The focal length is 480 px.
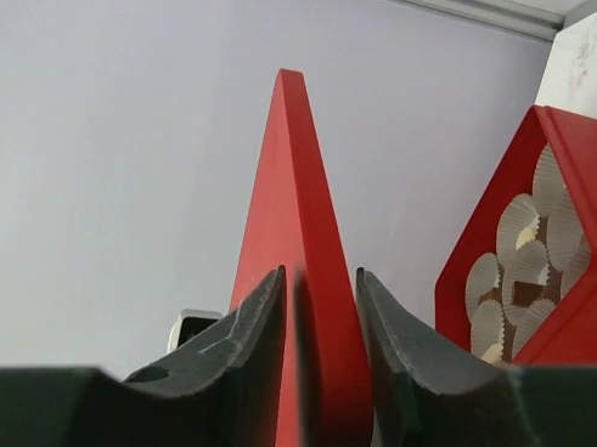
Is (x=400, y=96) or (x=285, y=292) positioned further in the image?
(x=400, y=96)

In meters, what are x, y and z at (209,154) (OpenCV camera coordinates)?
(-0.120, -0.094, 0.655)

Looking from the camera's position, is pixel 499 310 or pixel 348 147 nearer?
pixel 499 310

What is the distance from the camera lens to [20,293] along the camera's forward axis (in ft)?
2.30

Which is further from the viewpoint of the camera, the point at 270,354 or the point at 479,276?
the point at 479,276

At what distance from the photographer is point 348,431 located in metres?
0.10

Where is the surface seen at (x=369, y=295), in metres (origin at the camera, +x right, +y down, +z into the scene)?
(0.017, 0.018, 0.116)

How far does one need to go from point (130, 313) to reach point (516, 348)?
52.3cm

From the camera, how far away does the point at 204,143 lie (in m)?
0.65

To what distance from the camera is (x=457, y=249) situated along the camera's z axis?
509 mm

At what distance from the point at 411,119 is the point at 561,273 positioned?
13.15 inches

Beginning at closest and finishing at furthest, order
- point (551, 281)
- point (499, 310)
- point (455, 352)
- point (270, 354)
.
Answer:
1. point (455, 352)
2. point (270, 354)
3. point (551, 281)
4. point (499, 310)

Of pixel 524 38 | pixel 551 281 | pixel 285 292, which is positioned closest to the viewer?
pixel 285 292

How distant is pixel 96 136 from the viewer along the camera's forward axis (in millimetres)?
662

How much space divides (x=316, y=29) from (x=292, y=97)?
0.44 meters

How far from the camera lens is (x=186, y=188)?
0.66 meters

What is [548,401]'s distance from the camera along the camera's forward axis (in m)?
0.03

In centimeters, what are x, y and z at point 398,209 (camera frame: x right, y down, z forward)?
(13.7, -1.9, 64.7)

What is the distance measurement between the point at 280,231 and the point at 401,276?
19.92 inches

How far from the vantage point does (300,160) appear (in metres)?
0.17

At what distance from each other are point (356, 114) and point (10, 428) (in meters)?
0.63

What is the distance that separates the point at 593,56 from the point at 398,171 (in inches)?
10.61

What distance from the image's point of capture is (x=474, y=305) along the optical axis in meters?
0.51
